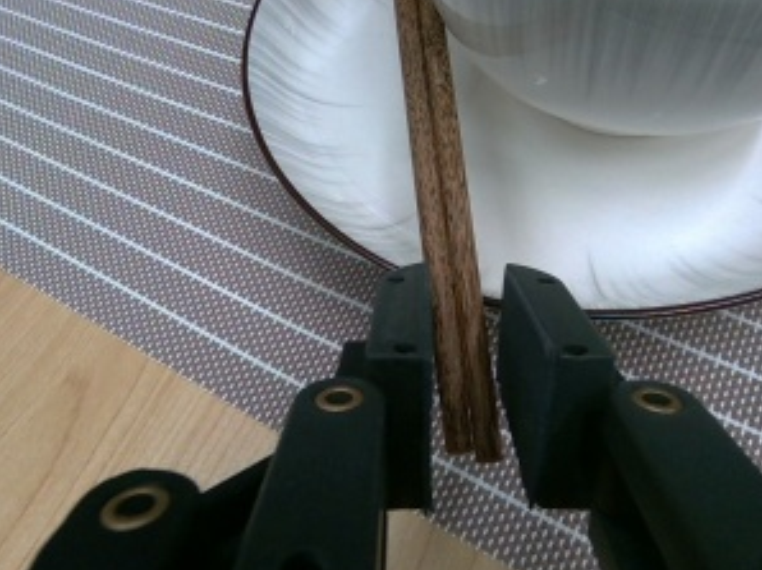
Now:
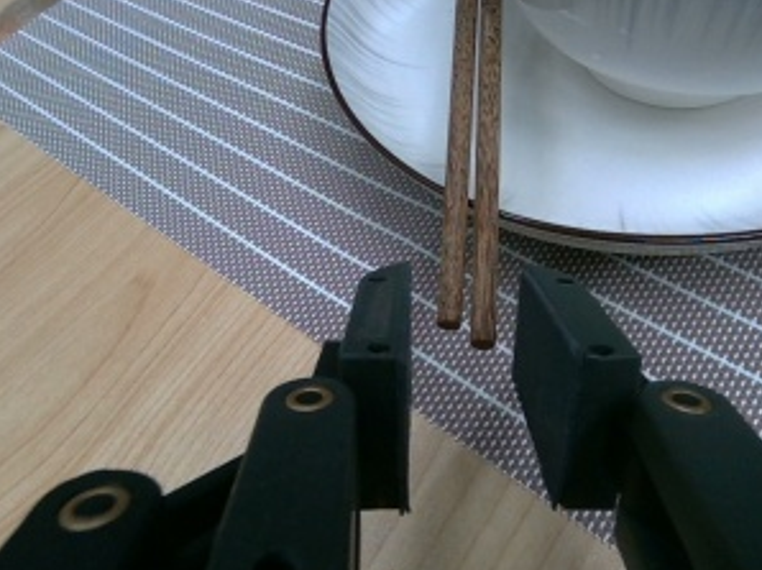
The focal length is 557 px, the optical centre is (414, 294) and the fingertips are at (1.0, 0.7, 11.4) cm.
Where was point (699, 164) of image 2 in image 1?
[667, 199]
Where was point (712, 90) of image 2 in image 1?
[681, 131]
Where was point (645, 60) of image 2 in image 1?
[610, 104]
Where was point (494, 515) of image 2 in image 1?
out of view
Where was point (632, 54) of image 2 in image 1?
[595, 99]
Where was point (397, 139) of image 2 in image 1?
[337, 197]
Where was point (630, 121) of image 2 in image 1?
[592, 163]
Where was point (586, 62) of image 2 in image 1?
[545, 108]
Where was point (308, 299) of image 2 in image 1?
[265, 385]
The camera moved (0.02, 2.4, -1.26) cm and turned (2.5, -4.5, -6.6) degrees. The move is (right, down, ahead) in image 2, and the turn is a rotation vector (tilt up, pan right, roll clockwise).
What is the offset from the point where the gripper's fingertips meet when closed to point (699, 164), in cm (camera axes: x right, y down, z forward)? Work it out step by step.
Same point in image 1: (667, 199)
Lens distortion: small
With the camera's turn undone = (667, 199) rotated by (-2.5, 4.5, 6.6) degrees = (729, 254)
Shift in y = 254 - 164 = 90 px
Pixels from centre = 254 - 294 = -40 px
Depth = (focal length × move down - pixels from centre × move ahead) / shift = (557 × 2.4 - (-40) × (-1.26)) / 90 = (1336.8 - 50.4) / 90 = 1286.4 / 90 = 14.3 cm
Right of the camera = (x - centre x) × depth / focal length = (699 - 414) × 14.3 / 557 = 7.3 cm
Down from the camera = (y - centre y) × depth / focal length = (164 - 294) × 14.3 / 557 = -3.3 cm
Offset = (right, down, depth) - fingertips = (7.3, -3.3, 14.3) - (1.0, 0.7, 11.4) = (6.3, -4.0, 2.9) cm
Between the fingers? no
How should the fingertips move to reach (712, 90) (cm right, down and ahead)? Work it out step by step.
Same point in image 1: (681, 131)
Lens distortion: small
With the camera's turn undone = (681, 131) rotated by (-2.5, 4.5, 6.6) degrees = (750, 186)
Shift in y = 186 - 90 = 96 px
Pixels from centre = 186 - 294 = -108 px
Depth = (focal length × move down - pixels from centre × move ahead) / shift = (557 × 2.4 - (-108) × (-1.26)) / 96 = (1336.8 - 136.08) / 96 = 1200.72 / 96 = 12.5 cm
Right of the camera = (x - centre x) × depth / focal length = (712 - 414) × 12.5 / 557 = 6.7 cm
Down from the camera = (y - centre y) × depth / focal length = (90 - 294) × 12.5 / 557 = -4.6 cm
Offset = (right, down, depth) - fingertips = (6.7, -4.6, 12.5) - (1.0, 0.7, 11.4) = (5.7, -5.3, 1.1) cm
Between the fingers? no
